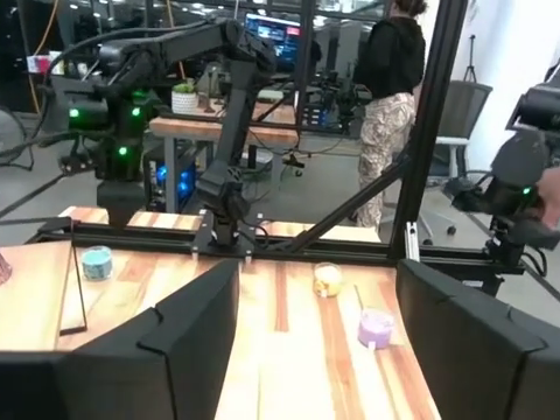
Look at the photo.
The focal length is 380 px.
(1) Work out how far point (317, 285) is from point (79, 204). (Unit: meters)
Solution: ~2.656 m.
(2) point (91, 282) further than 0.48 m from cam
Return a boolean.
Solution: True
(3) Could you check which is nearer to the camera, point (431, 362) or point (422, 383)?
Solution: Point (431, 362).
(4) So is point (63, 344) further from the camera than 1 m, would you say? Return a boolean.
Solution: False
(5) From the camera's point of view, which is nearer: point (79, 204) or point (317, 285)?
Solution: Point (317, 285).
